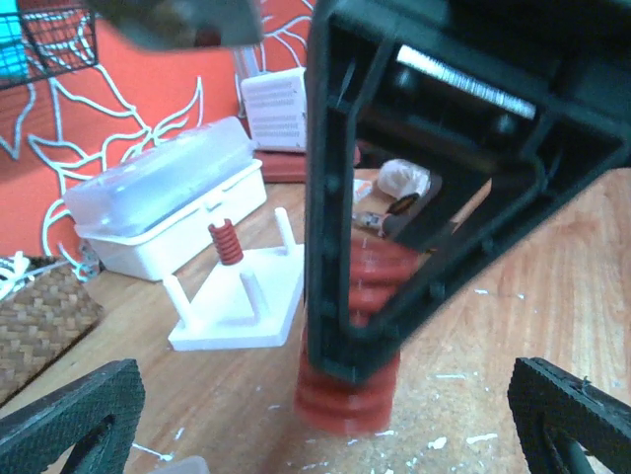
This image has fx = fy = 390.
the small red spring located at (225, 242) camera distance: 46.5cm
